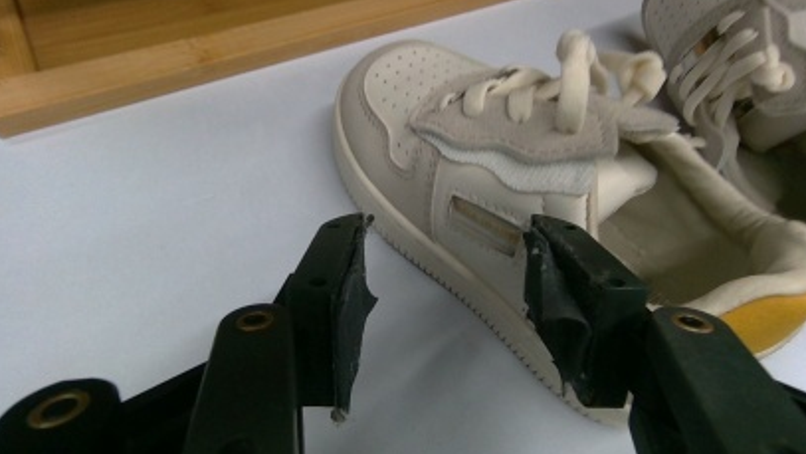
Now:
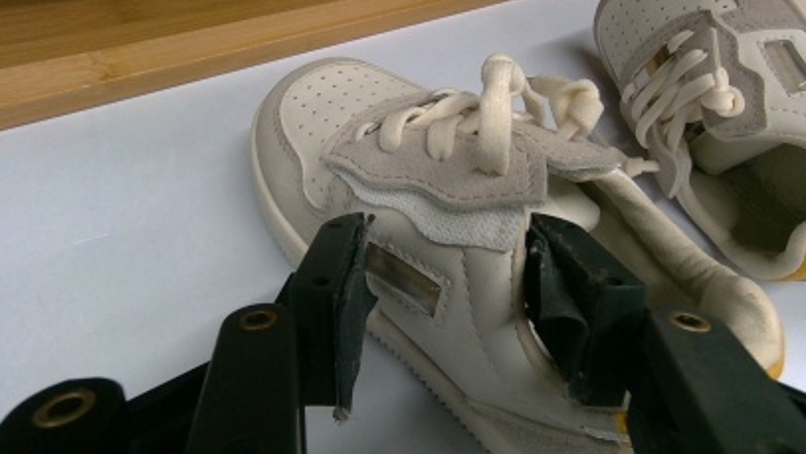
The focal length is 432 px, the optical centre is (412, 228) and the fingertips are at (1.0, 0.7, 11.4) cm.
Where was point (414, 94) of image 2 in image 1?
[483, 71]
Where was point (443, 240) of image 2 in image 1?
[525, 188]
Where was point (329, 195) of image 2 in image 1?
[415, 157]
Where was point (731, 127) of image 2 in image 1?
[780, 102]
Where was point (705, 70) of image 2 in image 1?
[756, 48]
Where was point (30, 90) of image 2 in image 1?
[141, 72]
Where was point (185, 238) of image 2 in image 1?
[275, 201]
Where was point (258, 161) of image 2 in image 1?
[343, 131]
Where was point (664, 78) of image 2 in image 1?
[713, 58]
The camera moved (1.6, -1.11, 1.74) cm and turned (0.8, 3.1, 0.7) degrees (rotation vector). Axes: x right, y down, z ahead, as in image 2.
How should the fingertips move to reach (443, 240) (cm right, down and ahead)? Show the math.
Match in image 1: (525, 188)
Lens distortion: small
Corrected for the turn = (525, 188) rotated by (-0.8, -3.1, -0.7) degrees = (500, 193)
Disparity in x = 500 - 443 = 57 px
Pixels from centre = 500 - 412 = 88 px
Depth = (focal length × move right - pixels from centre × move ahead) / disparity = (432 × 1.6 - 88 × 1.74) / 57 = (691.2 - 153.12) / 57 = 538.08 / 57 = 9.4 cm
Right of the camera = (x - centre x) × depth / focal length = (443 - 412) × 9.4 / 432 = 0.7 cm
Down from the camera = (y - centre y) × depth / focal length = (240 - 228) × 9.4 / 432 = 0.3 cm
Offset = (right, down, depth) - fingertips = (0.7, 0.3, 9.4) - (1.0, 0.7, 11.4) = (-0.3, -0.4, -2.0) cm
Between the fingers? maybe
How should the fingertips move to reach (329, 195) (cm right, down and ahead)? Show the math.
Match in image 1: (415, 157)
Lens distortion: small
Corrected for the turn = (415, 157) rotated by (-0.8, -3.1, -0.7) degrees = (391, 163)
Disparity in x = 391 - 329 = 62 px
Pixels from centre = 391 - 412 = -21 px
Depth = (focal length × move right - pixels from centre × move ahead) / disparity = (432 × 1.6 - (-21) × 1.74) / 62 = (691.2 - (-36.54)) / 62 = 727.74 / 62 = 11.7 cm
Right of the camera = (x - centre x) × depth / focal length = (329 - 412) × 11.7 / 432 = -2.2 cm
Down from the camera = (y - centre y) × depth / focal length = (195 - 228) × 11.7 / 432 = -0.9 cm
Offset = (right, down, depth) - fingertips = (-2.2, -0.9, 11.7) - (1.0, 0.7, 11.4) = (-3.2, -1.6, 0.3) cm
Between the fingers? maybe
